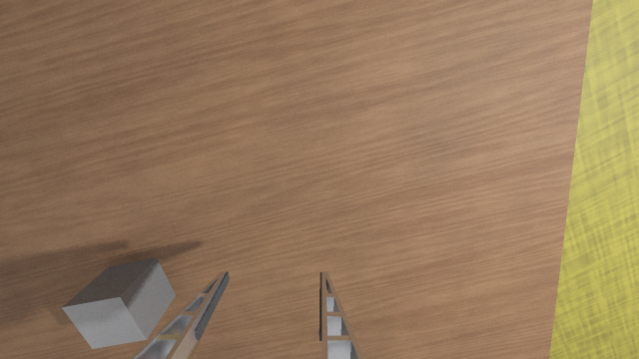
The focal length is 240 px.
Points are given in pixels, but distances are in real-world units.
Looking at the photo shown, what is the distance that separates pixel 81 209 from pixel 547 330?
0.422m

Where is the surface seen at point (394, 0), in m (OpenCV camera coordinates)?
(0.044, -0.104, 0.140)

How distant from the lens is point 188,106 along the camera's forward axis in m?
0.156

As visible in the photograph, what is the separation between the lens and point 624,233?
204 mm

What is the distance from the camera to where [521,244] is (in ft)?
0.663

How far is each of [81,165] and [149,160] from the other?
4.6 cm

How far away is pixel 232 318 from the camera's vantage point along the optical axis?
21.9 centimetres

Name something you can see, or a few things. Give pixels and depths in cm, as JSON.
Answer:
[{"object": "cube", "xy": [121, 303], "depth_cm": 15.8}]

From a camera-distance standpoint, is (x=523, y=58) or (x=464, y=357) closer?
(x=523, y=58)

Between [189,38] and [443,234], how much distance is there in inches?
8.86

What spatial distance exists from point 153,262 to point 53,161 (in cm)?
9.6

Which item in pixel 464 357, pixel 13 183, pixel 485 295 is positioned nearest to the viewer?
pixel 13 183

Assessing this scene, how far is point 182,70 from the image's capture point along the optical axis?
0.149m

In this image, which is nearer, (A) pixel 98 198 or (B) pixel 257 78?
(B) pixel 257 78

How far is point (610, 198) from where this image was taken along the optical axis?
0.192 m

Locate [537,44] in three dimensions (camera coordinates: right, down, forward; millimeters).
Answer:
(135, -84, 151)

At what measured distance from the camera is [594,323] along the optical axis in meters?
0.239

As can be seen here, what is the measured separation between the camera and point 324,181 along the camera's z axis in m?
0.177
